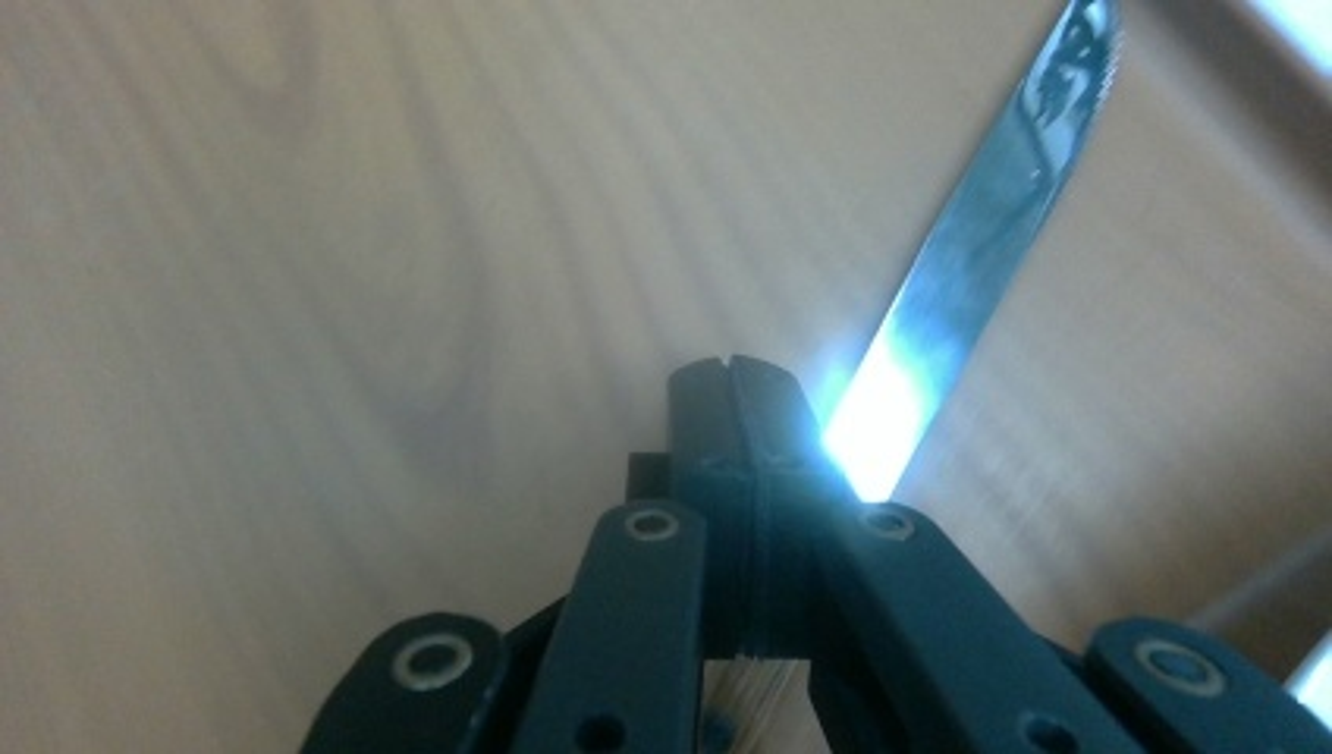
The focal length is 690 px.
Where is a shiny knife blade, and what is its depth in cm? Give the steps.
Position in the image: (984, 221)
Endpoints: (938, 220), (1020, 266)
Size in pixels = √((1020 - 938)² + (266 - 220)²) = 94 px
Actual size ≈ 1.6 cm
Distance from the camera = focal length × actual size / size in pixels = 690 × 1.6 / 94 = 11.7 cm
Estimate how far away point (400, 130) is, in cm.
12.8
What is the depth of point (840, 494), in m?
0.08
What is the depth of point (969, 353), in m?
0.11
